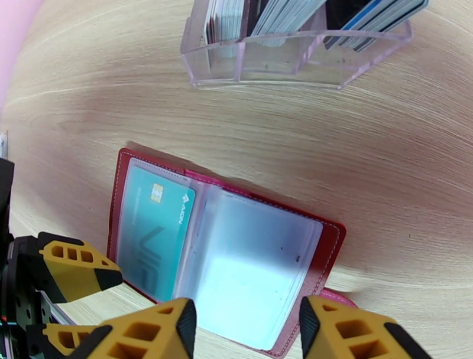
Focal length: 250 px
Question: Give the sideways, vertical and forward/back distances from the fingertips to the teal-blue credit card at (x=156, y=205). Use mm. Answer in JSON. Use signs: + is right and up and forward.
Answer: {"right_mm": -58, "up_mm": 4, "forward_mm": 72}

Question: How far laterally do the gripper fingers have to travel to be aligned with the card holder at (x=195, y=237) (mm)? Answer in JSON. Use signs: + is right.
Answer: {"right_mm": -31}

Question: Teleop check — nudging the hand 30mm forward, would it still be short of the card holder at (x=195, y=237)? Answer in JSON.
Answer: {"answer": true}

